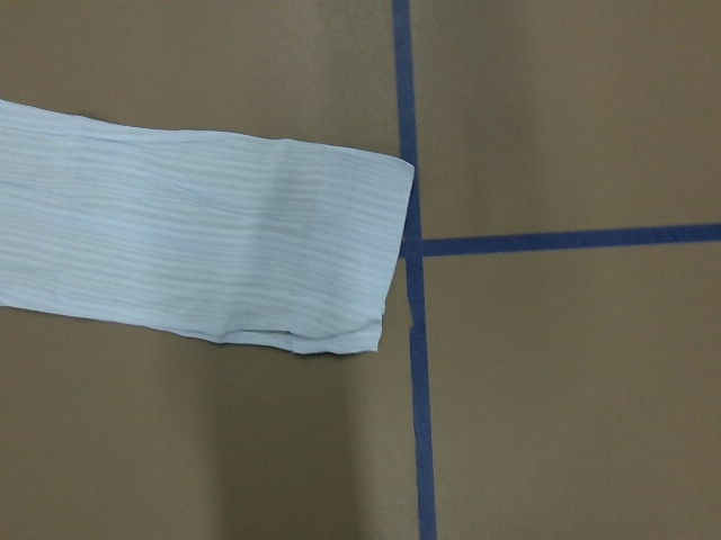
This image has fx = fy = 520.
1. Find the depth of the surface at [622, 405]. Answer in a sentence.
Looking through the camera, the surface at [622, 405] is about 29.6cm away.
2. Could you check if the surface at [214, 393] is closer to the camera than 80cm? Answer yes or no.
yes
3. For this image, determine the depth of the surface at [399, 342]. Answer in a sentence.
The surface at [399, 342] lies at roughly 30.4cm from the camera.
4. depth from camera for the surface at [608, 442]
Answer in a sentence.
The camera sees the surface at [608, 442] at a depth of 29.6cm.
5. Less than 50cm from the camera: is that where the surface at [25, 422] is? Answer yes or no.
yes
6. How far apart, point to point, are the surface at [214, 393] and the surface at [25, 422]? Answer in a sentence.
In the real scene, the surface at [214, 393] and the surface at [25, 422] are separated by 12.0cm, point to point.
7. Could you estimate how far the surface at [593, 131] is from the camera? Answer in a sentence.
Measured from the camera, the surface at [593, 131] is 29.6cm away.
